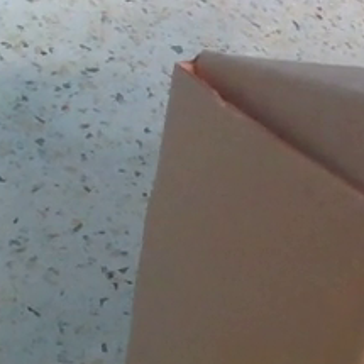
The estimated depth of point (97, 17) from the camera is 22.8 cm.
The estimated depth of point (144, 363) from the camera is 9.3 cm.
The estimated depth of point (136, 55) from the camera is 22.6 cm.
